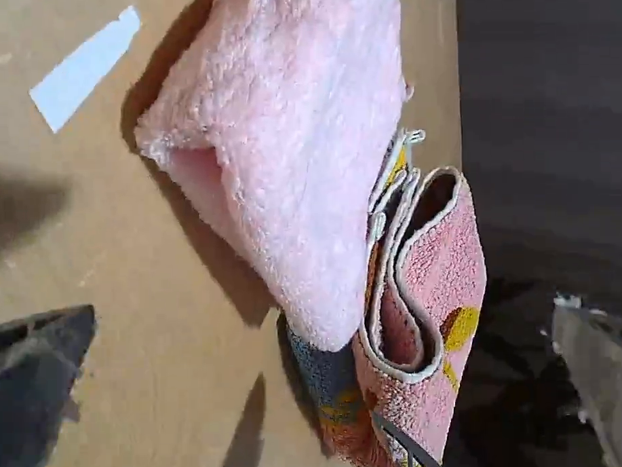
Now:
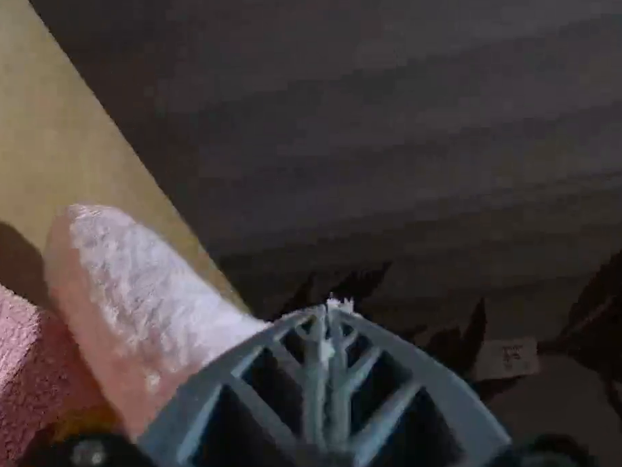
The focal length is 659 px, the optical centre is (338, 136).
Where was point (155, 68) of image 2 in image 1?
hidden
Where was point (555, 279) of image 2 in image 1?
out of view
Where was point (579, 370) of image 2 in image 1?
out of view
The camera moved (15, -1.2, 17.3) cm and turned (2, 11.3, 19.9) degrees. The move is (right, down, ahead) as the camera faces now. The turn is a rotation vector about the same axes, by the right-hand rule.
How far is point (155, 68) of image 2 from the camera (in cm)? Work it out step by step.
Same point in image 1: hidden, so can't triangulate
Estimated depth: about 110.5 cm
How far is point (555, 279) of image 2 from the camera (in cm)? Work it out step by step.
Same point in image 1: out of view, so can't triangulate
Estimated depth: about 151.8 cm
